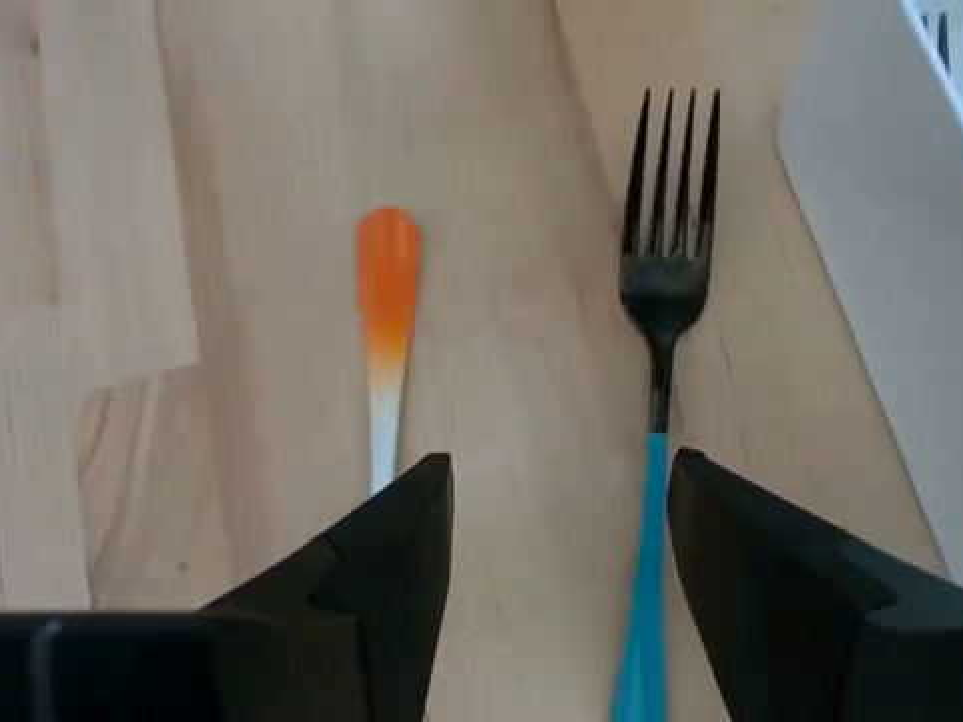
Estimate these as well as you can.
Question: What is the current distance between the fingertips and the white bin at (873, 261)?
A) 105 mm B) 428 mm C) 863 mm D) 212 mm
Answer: A

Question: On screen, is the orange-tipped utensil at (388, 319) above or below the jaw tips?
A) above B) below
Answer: A

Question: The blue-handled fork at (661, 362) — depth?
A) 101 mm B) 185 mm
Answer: B

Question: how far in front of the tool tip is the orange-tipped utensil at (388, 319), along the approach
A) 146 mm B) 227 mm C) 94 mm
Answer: C

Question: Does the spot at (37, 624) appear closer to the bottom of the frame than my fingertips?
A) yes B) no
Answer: A

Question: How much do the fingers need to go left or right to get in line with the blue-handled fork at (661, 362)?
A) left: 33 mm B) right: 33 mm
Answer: B

